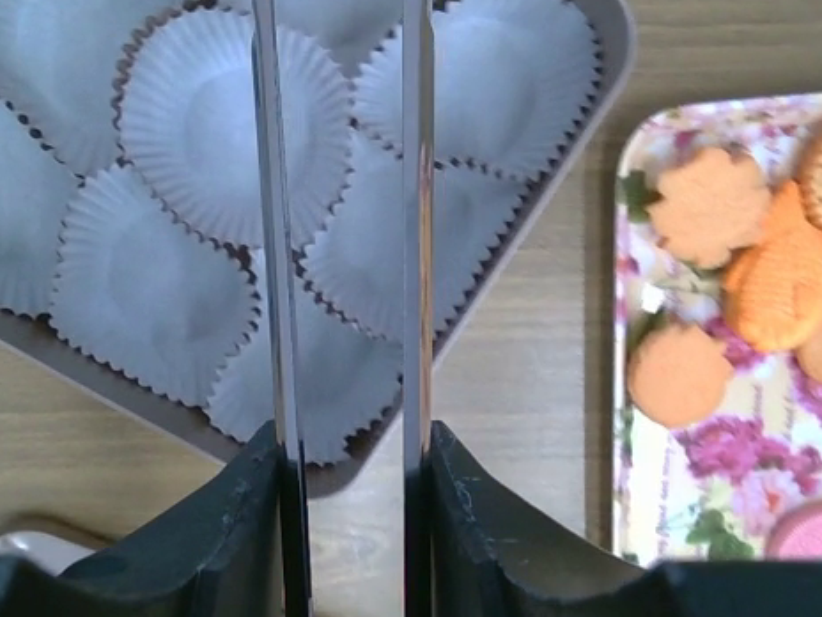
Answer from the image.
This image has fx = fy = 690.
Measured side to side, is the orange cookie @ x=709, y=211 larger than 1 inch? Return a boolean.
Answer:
True
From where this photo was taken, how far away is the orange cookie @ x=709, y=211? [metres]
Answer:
0.253 metres.
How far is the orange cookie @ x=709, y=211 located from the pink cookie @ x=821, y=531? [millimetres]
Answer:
153 millimetres.
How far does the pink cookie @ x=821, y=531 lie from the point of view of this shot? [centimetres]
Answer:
29.6 centimetres.
